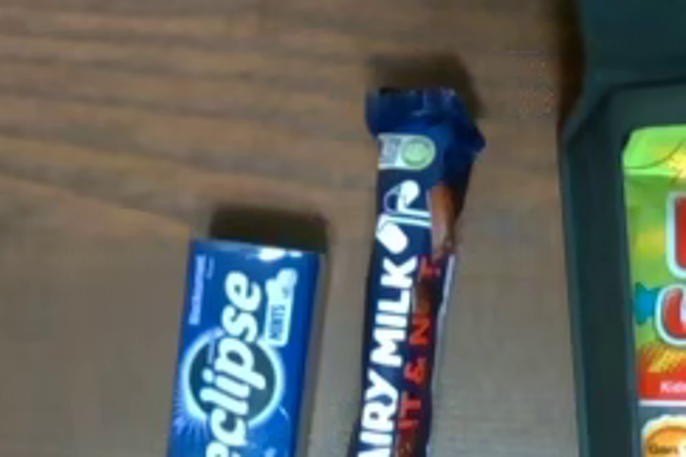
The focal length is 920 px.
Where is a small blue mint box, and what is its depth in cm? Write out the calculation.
Pixel: (255, 283)
Opposite edges: (179, 363), (302, 378)
Apparent span = √((302 - 179)² + (378 - 363)²) = 124 px
True span ≈ 3.7 cm
Depth = focal length × true span / apparent span = 920 × 3.7 / 124 = 27.5 cm
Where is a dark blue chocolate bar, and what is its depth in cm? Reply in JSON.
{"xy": [430, 142], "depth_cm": 26.2}
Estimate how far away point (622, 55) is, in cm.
20.5
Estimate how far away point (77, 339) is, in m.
0.298
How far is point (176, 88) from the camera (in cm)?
29.0
